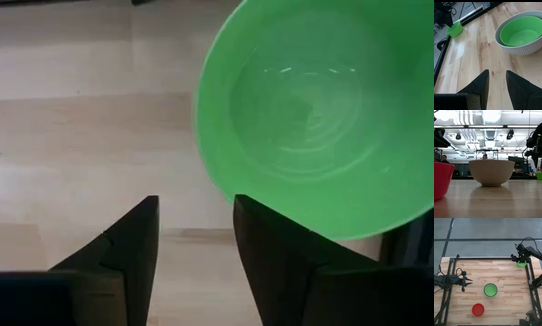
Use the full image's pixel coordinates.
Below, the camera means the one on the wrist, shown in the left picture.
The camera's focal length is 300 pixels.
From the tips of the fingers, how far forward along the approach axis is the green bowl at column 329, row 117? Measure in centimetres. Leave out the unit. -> 6.7
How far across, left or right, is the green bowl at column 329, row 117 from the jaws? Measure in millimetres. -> 76 to the right
